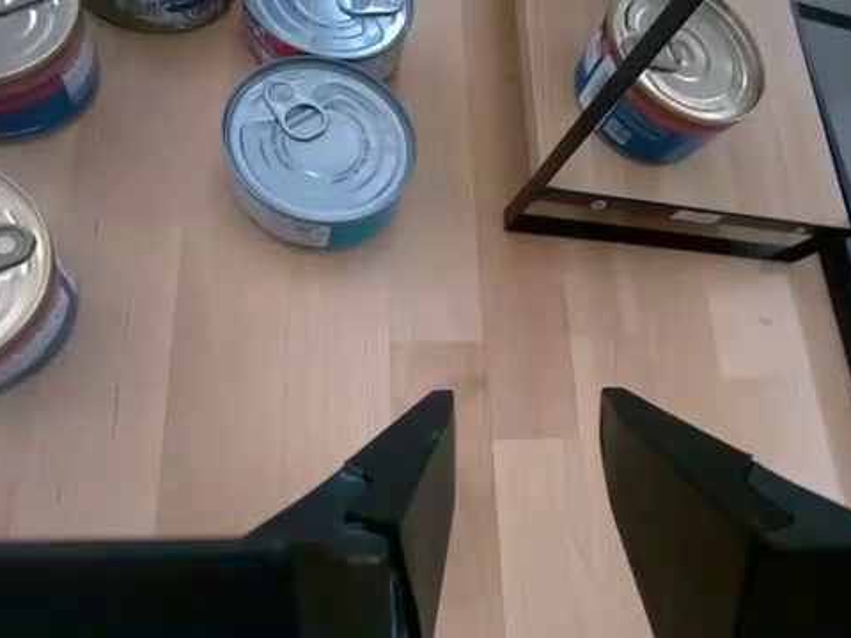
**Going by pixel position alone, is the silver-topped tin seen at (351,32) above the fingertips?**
yes

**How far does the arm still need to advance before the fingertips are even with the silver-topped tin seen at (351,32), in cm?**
22.2

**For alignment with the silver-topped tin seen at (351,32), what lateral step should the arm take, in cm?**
left: 7.1

